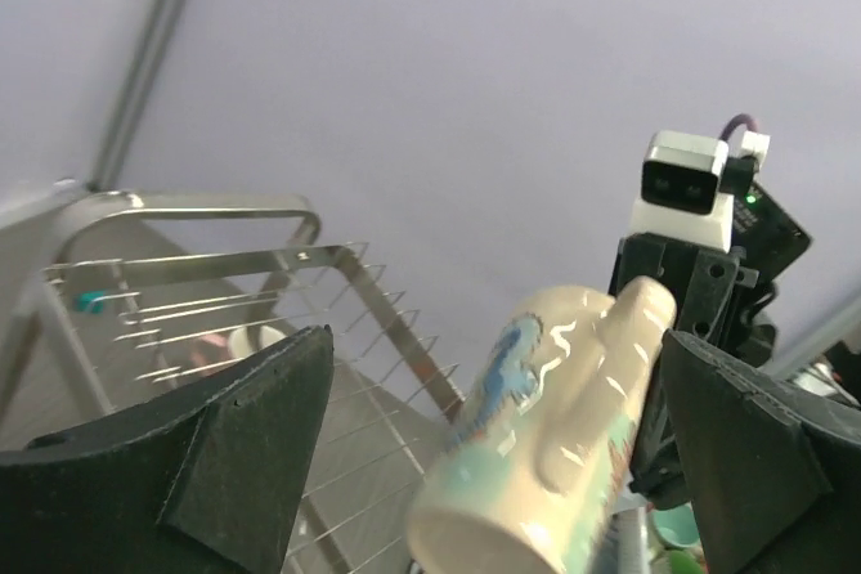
Q1. Printing this photo line by line beginning at the top, would the handle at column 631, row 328 start printing earlier than the cream mug?
A1. Yes

Q2. Should a hand pushing the handle toward the gripper rest on its right side, camera's view?
A2. Yes

Q3. From the camera's view, if the gripper moved a little leftward, would the space between it and the handle get smaller or larger?
A3. Larger

